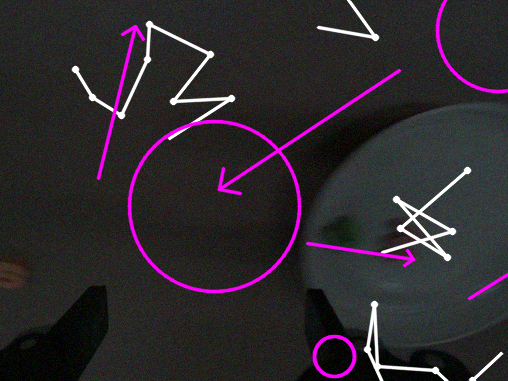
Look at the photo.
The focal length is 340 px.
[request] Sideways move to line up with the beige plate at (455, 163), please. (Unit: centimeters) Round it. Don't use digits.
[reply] right by seventeen centimetres
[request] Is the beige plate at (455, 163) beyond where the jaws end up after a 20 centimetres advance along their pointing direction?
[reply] no
